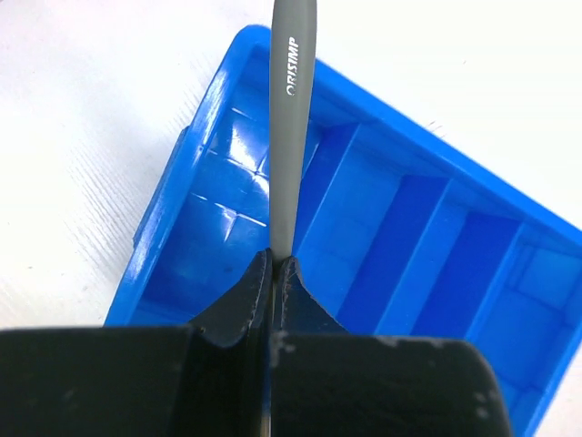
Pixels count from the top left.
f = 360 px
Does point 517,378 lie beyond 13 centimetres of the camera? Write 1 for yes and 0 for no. 1
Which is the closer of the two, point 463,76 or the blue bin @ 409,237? the blue bin @ 409,237
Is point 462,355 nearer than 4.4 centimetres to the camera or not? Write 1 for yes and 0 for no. 1
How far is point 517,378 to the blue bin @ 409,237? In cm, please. about 17.8 centimetres
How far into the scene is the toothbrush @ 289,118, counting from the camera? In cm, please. about 12.3 centimetres
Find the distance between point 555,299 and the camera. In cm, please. about 30.9 centimetres
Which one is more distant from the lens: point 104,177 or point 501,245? point 501,245
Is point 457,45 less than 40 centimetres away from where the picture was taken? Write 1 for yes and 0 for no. 1
